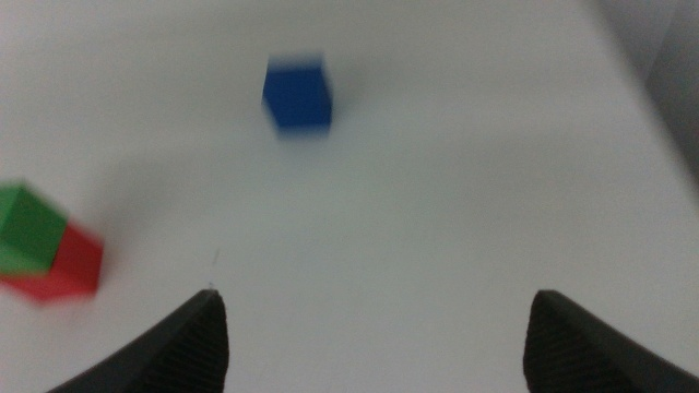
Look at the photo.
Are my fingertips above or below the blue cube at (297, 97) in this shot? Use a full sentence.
The fingertips appear below the blue cube at (297, 97) in the shot.

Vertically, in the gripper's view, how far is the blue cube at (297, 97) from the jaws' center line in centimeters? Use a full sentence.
To line the gripper up with the blue cube at (297, 97) in its own frame, it must move 0.8 centimeters up.

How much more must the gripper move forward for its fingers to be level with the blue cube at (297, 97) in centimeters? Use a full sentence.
Only counting the approach direction, the blue cube at (297, 97) is forward of the fingertip plane by 32.5 centimeters.

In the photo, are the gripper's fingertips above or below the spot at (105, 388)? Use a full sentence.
The gripper's fingertips appear above the spot at (105, 388) in the photo.

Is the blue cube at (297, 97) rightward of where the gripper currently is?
No.

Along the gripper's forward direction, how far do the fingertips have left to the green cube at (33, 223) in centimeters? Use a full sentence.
To be level with the green cube at (33, 223), the gripper must still advance 20.4 centimeters.

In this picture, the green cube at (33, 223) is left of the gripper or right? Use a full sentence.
Measured against the claw, the green cube at (33, 223) lies left.

